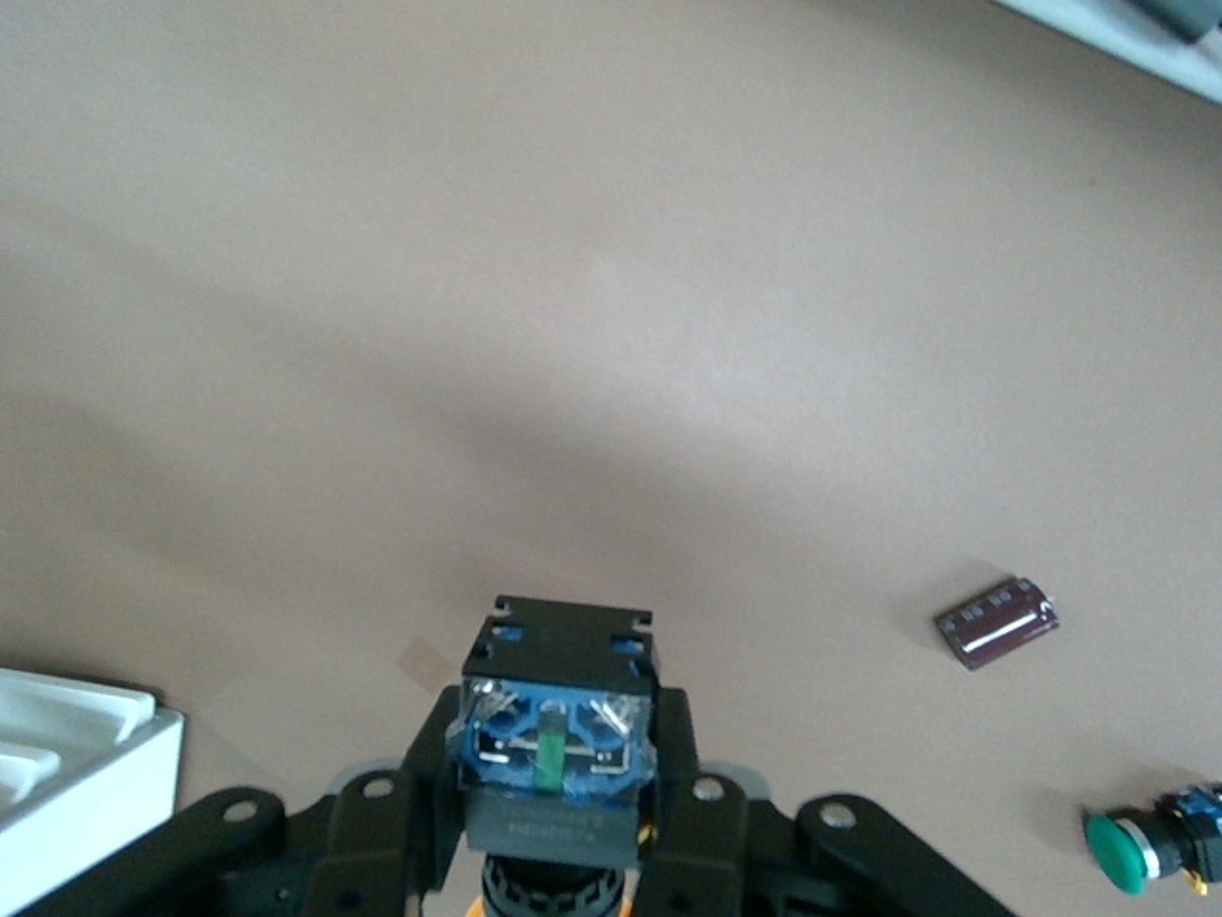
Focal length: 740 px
- the small dark cylinder real width: 3.3cm.
- the green-capped button/the blue relay closer to camera: The blue relay.
- range the blue relay at [554, 734] to the small dark cylinder at [999, 623]: 32.5cm.
- est. length of the small dark cylinder: 5.6cm.
- the small dark cylinder depth value: 38.2cm.
